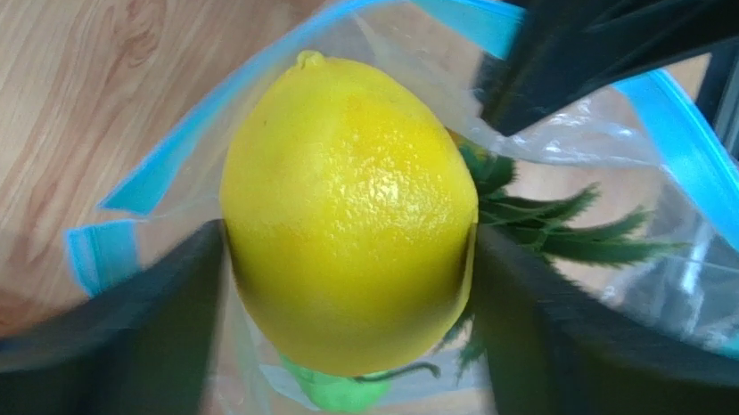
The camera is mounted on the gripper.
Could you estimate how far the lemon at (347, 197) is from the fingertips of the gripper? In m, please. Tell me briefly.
The gap from the gripper tips to the lemon at (347, 197) is around 0.026 m.
